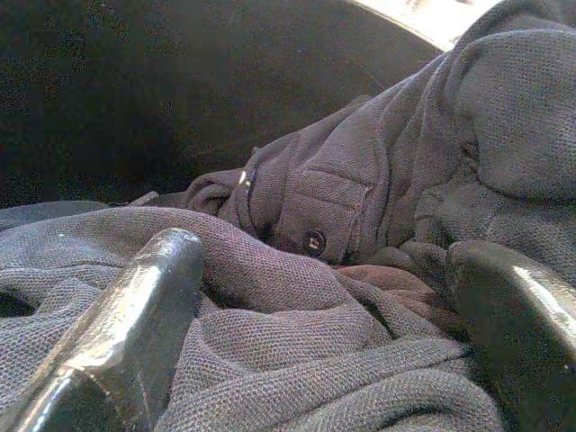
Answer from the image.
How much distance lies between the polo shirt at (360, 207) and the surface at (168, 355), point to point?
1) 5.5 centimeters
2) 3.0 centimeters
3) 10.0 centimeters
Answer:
3)
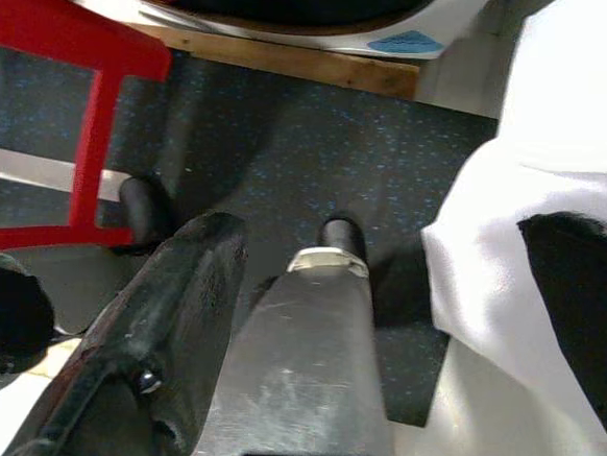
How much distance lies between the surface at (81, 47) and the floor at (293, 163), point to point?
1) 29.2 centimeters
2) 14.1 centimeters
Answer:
1)
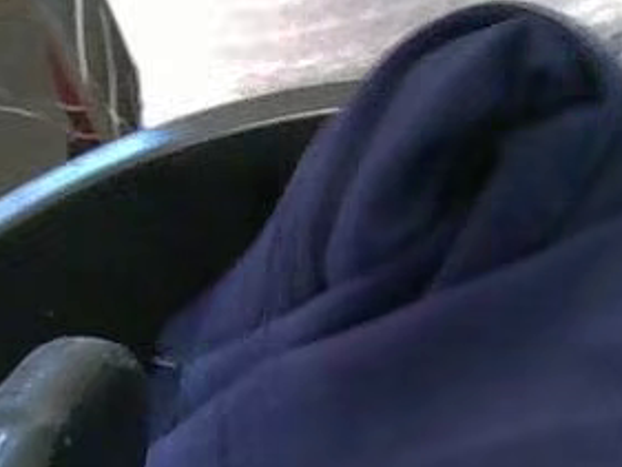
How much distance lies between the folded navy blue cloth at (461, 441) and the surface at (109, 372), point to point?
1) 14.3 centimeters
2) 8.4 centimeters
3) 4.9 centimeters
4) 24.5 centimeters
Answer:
2)
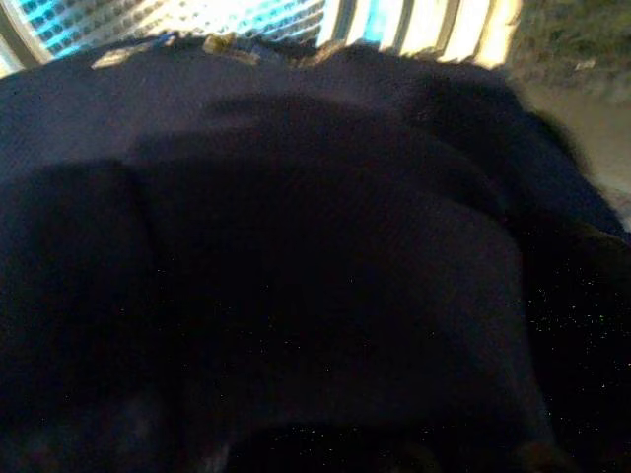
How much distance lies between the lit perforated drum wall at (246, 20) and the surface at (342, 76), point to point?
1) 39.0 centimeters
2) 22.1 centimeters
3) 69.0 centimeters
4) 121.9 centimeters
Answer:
1)
